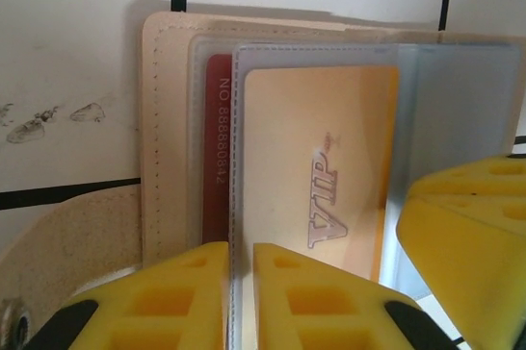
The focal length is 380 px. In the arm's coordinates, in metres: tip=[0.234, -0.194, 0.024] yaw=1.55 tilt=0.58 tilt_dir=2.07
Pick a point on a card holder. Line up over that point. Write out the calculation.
Card holder: at (166, 129)
Spot straight below the gripper: (231, 250)
Error right in the picture ≈ -0.015 m
Error up in the picture ≈ 0.033 m
Picture right, in the arm's axes = (cos(yaw), sin(yaw)) = (cos(1.55), sin(1.55)) = (0.021, 1.000)
Picture up, in the arm's axes = (-sin(yaw), cos(yaw)) = (-1.000, 0.021)
Move = error right × picture right + error up × picture up = -0.015 × (0.021, 1.000) + 0.033 × (-1.000, 0.021) = (-0.033, -0.014) m
New position = tip + move = (0.234, -0.194) + (-0.033, -0.014) = (0.201, -0.208) m
Distance to move = √((-0.033)² + (-0.014)²) = 0.036 m
Lined up before the move (within 0.02 m)? 0.036 ≥ 0.02, so no
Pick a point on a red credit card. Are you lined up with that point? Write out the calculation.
Red credit card: at (217, 148)
Spot straight below the gripper: (231, 250)
Error right in the picture ≈ -0.003 m
Error up in the picture ≈ 0.027 m
Picture right, in the arm's axes = (cos(yaw), sin(yaw)) = (cos(1.55), sin(1.55)) = (0.021, 1.000)
Picture up, in the arm's axes = (-sin(yaw), cos(yaw)) = (-1.000, 0.021)
Move = error right × picture right + error up × picture up = -0.003 × (0.021, 1.000) + 0.027 × (-1.000, 0.021) = (-0.027, -0.002) m
New position = tip + move = (0.234, -0.194) + (-0.027, -0.002) = (0.207, -0.196) m
Distance to move = √((-0.027)² + (-0.002)²) = 0.027 m
Lined up (within 0.02 m)? 0.027 ≥ 0.02, so no
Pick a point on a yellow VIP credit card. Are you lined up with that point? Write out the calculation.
Yellow VIP credit card: at (320, 157)
Spot straight below the gripper: (231, 250)
Error right in the picture ≈ 0.029 m
Error up in the picture ≈ 0.022 m
Picture right, in the arm's axes = (cos(yaw), sin(yaw)) = (cos(1.55), sin(1.55)) = (0.021, 1.000)
Picture up, in the arm's axes = (-sin(yaw), cos(yaw)) = (-1.000, 0.021)
Move = error right × picture right + error up × picture up = 0.029 × (0.021, 1.000) + 0.022 × (-1.000, 0.021) = (-0.021, 0.029) m
New position = tip + move = (0.234, -0.194) + (-0.021, 0.029) = (0.213, -0.165) m
Distance to move = √((-0.021)² + 0.029²) = 0.036 m
Lined up (within 0.02 m)? 0.036 ≥ 0.02, so no
